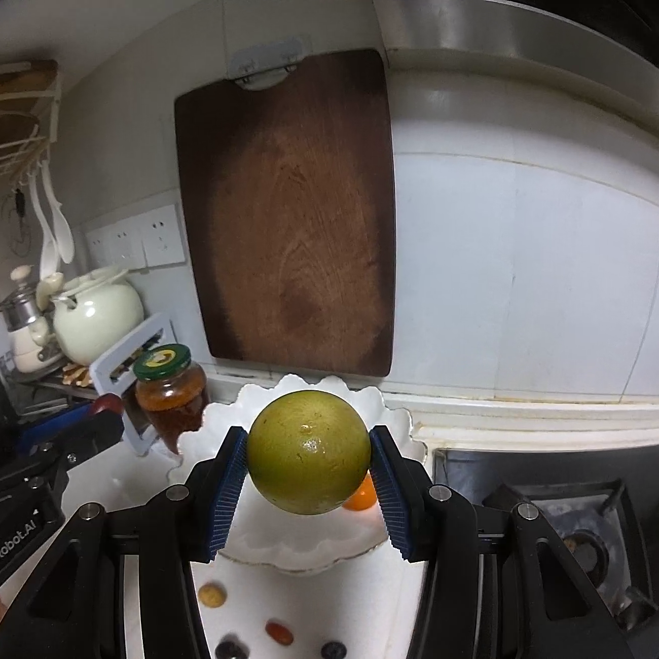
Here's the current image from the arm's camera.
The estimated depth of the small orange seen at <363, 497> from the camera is 11.6 in.
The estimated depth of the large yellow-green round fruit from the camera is 3.8 in.
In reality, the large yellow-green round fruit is 1.7 in wide.
